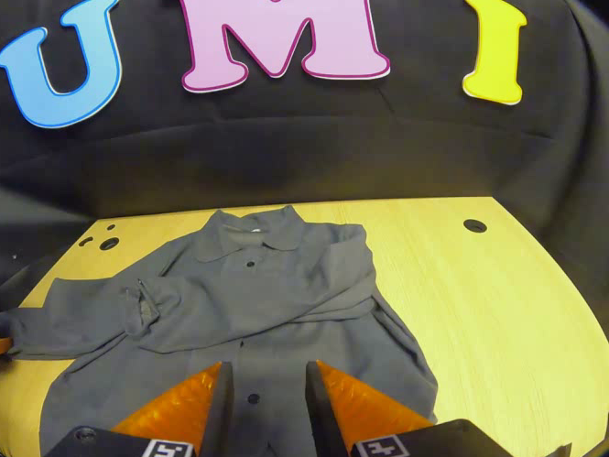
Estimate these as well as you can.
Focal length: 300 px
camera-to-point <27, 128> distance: 15 in
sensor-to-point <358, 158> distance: 23 in
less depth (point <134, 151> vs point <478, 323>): Point <478, 323>
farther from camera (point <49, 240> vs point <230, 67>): Point <49, 240>
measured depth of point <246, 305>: 15 in
